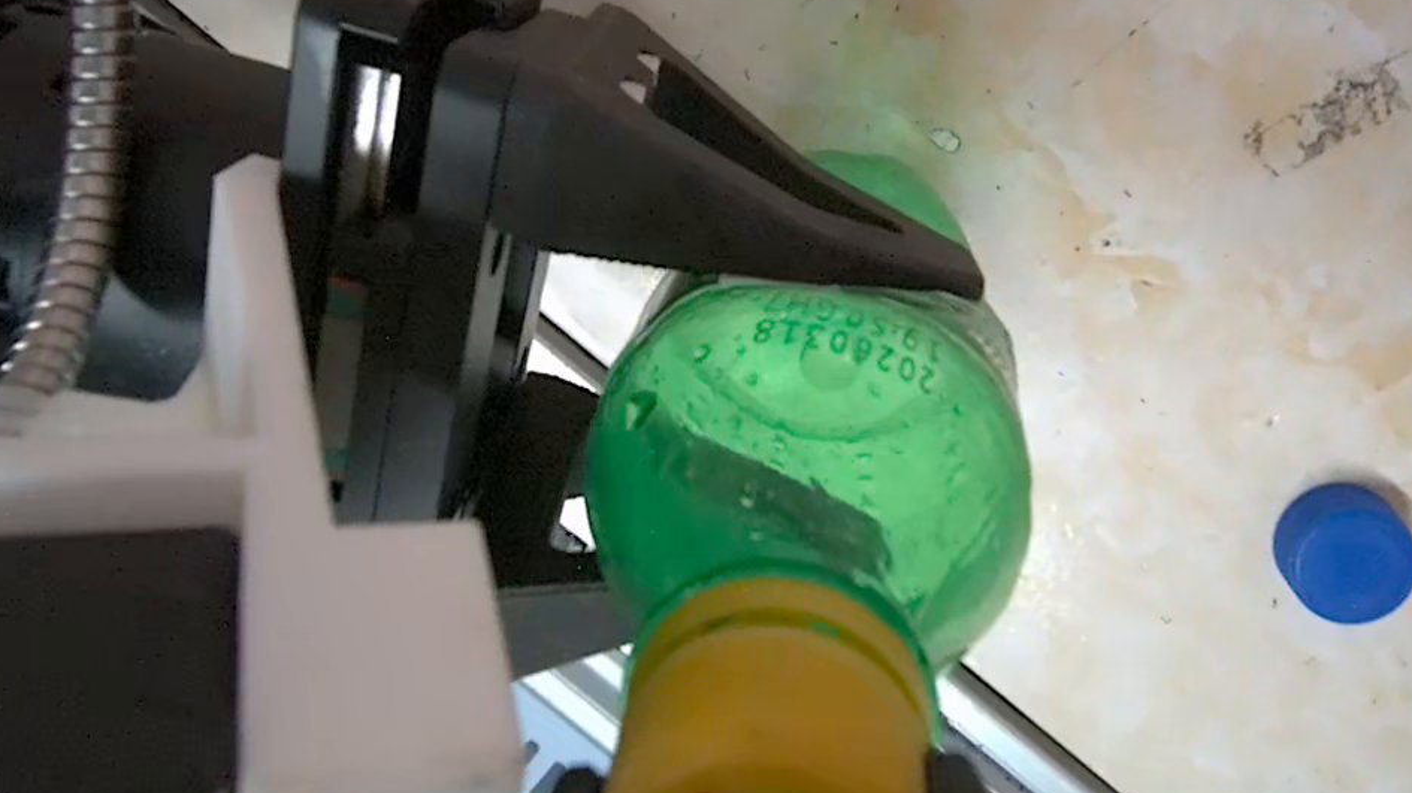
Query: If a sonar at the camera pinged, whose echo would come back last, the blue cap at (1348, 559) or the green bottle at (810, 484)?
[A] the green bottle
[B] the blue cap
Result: B
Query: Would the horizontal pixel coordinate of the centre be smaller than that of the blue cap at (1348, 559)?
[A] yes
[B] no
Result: A
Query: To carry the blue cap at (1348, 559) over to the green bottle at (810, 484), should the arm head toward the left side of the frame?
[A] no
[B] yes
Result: B
